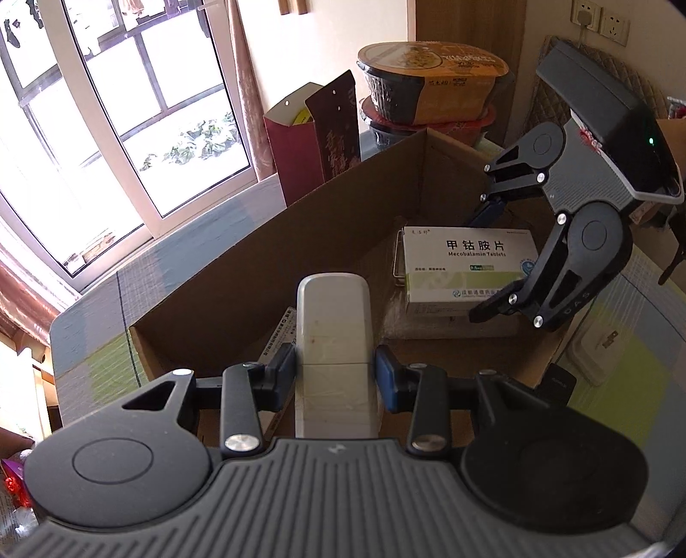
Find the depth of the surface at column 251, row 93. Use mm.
Close to 1075 mm.
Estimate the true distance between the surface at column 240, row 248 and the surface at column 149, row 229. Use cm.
It's about 152.1 cm.
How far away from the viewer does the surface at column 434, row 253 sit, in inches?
Estimated at 9.5 in.
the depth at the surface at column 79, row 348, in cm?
32.2 cm or so.
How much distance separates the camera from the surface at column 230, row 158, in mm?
It's 1848 mm away.
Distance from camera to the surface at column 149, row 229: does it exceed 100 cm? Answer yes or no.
yes
